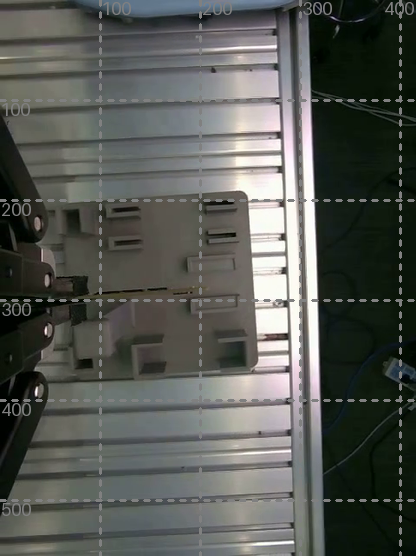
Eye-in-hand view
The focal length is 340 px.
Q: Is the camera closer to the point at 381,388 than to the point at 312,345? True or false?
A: false
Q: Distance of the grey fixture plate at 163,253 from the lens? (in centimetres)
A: about 39.9 centimeters
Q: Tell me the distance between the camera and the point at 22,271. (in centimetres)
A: about 9.5 centimeters
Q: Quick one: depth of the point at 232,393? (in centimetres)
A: about 41.6 centimeters
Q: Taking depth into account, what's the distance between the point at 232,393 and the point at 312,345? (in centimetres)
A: about 11.3 centimeters
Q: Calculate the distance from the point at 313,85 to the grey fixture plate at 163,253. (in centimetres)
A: about 115.4 centimeters
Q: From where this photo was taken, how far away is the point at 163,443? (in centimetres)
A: about 41.7 centimeters
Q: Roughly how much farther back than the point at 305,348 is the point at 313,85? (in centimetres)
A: about 80.9 centimeters
